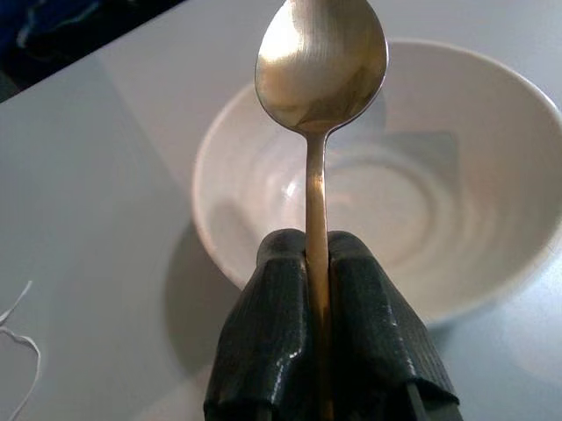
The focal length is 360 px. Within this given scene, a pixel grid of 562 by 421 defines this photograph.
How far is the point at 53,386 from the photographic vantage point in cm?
19.9

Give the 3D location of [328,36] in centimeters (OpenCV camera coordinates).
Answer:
(1.5, -5.9, 12.0)

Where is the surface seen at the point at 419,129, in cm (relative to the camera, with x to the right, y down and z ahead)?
(7.2, -4.4, 19.1)

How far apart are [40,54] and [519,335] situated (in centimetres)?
59.6

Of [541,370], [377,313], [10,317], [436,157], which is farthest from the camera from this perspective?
[10,317]

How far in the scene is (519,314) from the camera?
16.1 cm

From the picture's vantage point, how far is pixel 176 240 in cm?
22.9

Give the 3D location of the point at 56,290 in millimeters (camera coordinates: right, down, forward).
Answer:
(-150, 52, 234)

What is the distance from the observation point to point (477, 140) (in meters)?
0.175

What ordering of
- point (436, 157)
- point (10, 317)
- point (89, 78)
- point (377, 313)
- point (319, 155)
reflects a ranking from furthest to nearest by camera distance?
point (89, 78), point (10, 317), point (436, 157), point (319, 155), point (377, 313)

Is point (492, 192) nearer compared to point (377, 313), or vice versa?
point (377, 313)

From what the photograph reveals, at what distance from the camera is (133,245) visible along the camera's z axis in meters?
0.237

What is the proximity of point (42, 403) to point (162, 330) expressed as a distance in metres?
0.075

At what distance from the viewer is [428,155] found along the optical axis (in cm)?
19.0

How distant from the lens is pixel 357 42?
0.383ft

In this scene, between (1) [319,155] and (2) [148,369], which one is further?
(2) [148,369]

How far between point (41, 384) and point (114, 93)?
267 mm

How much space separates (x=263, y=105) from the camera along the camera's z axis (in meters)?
0.126

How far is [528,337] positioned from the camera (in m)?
0.155

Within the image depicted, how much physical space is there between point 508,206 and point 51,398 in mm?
253

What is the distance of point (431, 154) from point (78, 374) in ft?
0.750

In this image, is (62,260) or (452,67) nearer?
(452,67)

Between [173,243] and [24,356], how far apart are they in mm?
109
